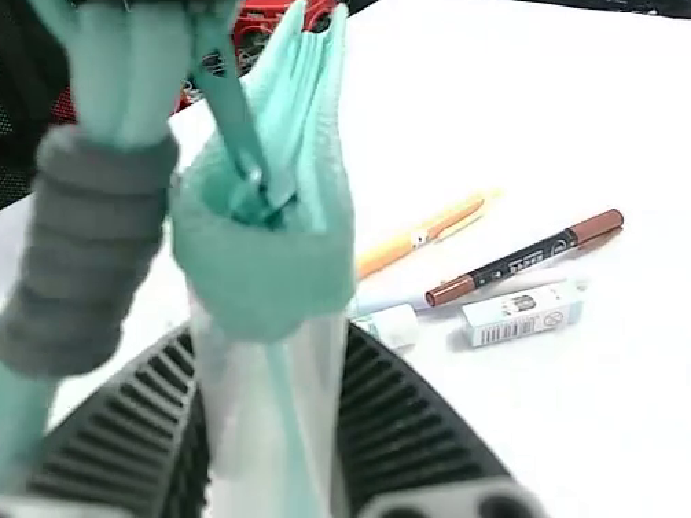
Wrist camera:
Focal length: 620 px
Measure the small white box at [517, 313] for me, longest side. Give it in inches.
2.3 inches
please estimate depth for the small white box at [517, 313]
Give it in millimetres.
302 millimetres
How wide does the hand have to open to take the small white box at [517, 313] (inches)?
0.8 inches
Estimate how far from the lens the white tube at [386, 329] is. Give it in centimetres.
31.1 centimetres
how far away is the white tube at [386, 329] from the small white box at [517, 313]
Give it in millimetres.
63 millimetres
